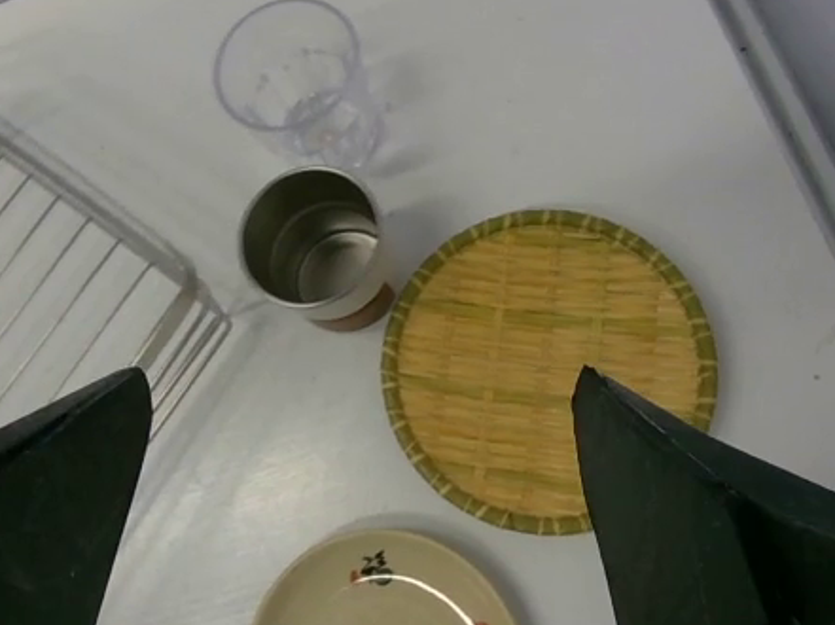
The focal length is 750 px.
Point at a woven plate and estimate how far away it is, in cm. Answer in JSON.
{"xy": [550, 368], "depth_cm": 41.9}
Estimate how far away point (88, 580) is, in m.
0.120
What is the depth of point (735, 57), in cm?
45.3
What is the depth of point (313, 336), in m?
0.456
